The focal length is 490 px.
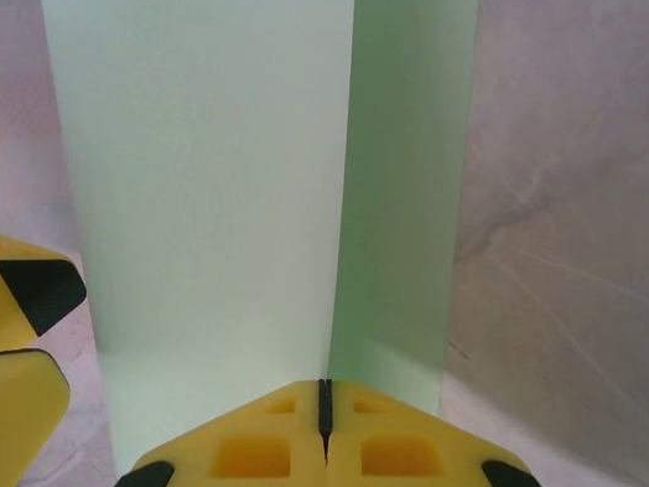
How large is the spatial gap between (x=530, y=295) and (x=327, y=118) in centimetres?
5.0

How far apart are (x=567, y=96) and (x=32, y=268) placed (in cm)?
15.0

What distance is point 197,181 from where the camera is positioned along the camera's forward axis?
4.55 inches

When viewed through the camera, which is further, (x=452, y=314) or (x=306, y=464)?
(x=452, y=314)

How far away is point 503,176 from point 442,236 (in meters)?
0.016

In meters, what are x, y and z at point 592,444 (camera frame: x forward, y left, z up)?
(0.084, -0.045, -0.034)

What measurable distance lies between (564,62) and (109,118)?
4.07 inches

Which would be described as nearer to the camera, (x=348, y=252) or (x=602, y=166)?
(x=602, y=166)

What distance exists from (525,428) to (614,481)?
15 mm

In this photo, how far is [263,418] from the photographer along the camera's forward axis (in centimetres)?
7.6

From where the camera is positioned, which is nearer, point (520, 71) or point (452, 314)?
point (520, 71)

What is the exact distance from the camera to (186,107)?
0.111 meters

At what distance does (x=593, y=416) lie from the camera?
8.2cm

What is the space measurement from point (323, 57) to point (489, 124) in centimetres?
3.5

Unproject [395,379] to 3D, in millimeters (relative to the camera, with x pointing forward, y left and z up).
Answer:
(108, -16, -30)

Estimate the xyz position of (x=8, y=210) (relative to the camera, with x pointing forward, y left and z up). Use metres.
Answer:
(0.234, 0.155, 0.016)

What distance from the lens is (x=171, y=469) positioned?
6.3 centimetres

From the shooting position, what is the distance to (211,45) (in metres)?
0.105

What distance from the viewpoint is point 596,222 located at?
0.239ft

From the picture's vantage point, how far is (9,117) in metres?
0.200

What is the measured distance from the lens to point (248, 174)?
4.31 inches
